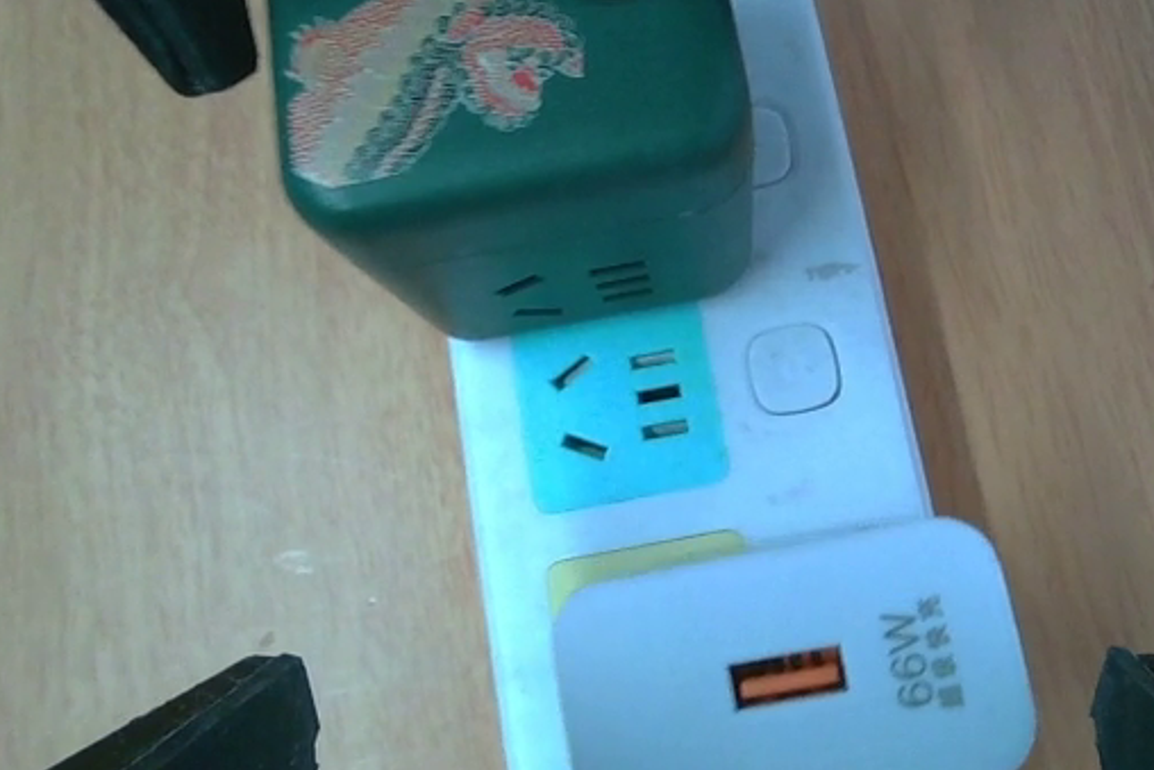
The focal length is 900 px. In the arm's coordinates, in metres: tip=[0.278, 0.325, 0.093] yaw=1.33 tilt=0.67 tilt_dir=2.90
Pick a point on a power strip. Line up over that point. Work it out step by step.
Power strip: at (850, 439)
Spot straight below the gripper: (701, 701)
Offset right in the image ≈ 0.025 m
Offset up in the image ≈ 0.037 m
Image right, in the arm's axes = (cos(yaw), sin(yaw)) = (cos(1.33), sin(1.33)) = (0.238, 0.971)
Image up, in the arm's axes = (-sin(yaw), cos(yaw)) = (-0.971, 0.238)
Move = offset right × image right + offset up × image up = 0.025 × (0.238, 0.971) + 0.037 × (-0.971, 0.238) = (-0.030, 0.033) m
New position = tip + move = (0.278, 0.325) + (-0.030, 0.033) = (0.248, 0.358) m
Distance to move = √((-0.030)² + 0.033²) = 0.045 m
Lined up before the move (within 0.02 m)? 0.045 ≥ 0.02, so no
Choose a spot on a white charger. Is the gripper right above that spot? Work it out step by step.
White charger: at (793, 678)
Spot straight below the gripper: (701, 701)
Offset right in the image ≈ 0.009 m
Offset up in the image ≈ 0.003 m
Image right, in the arm's axes = (cos(yaw), sin(yaw)) = (cos(1.33), sin(1.33)) = (0.238, 0.971)
Image up, in the arm's axes = (-sin(yaw), cos(yaw)) = (-0.971, 0.238)
Move = offset right × image right + offset up × image up = 0.009 × (0.238, 0.971) + 0.003 × (-0.971, 0.238) = (-0.001, 0.009) m
New position = tip + move = (0.278, 0.325) + (-0.001, 0.009) = (0.277, 0.334) m
Distance to move = √((-0.001)² + 0.009²) = 0.009 m
Lined up (within 0.02 m)? 0.009 < 0.02, so yes
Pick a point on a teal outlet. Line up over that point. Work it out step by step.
Teal outlet: at (623, 405)
Spot straight below the gripper: (701, 701)
Offset right in the image ≈ -0.014 m
Offset up in the image ≈ 0.043 m
Image right, in the arm's axes = (cos(yaw), sin(yaw)) = (cos(1.33), sin(1.33)) = (0.238, 0.971)
Image up, in the arm's axes = (-sin(yaw), cos(yaw)) = (-0.971, 0.238)
Move = offset right × image right + offset up × image up = -0.014 × (0.238, 0.971) + 0.043 × (-0.971, 0.238) = (-0.045, -0.003) m
New position = tip + move = (0.278, 0.325) + (-0.045, -0.003) = (0.233, 0.322) m
Distance to move = √((-0.045)² + (-0.003)²) = 0.045 m
Lined up before the move (within 0.02 m)? 0.045 ≥ 0.02, so no
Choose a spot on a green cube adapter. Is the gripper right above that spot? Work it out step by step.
Green cube adapter: at (509, 53)
Spot straight below the gripper: (701, 701)
Offset right in the image ≈ -0.023 m
Offset up in the image ≈ 0.072 m
Image right, in the arm's axes = (cos(yaw), sin(yaw)) = (cos(1.33), sin(1.33)) = (0.238, 0.971)
Image up, in the arm's axes = (-sin(yaw), cos(yaw)) = (-0.971, 0.238)
Move = offset right × image right + offset up × image up = -0.023 × (0.238, 0.971) + 0.072 × (-0.971, 0.238) = (-0.075, -0.005) m
New position = tip + move = (0.278, 0.325) + (-0.075, -0.005) = (0.203, 0.320) m
Distance to move = √((-0.075)² + (-0.005)²) = 0.075 m
Lined up (within 0.02 m)? 0.075 ≥ 0.02, so no
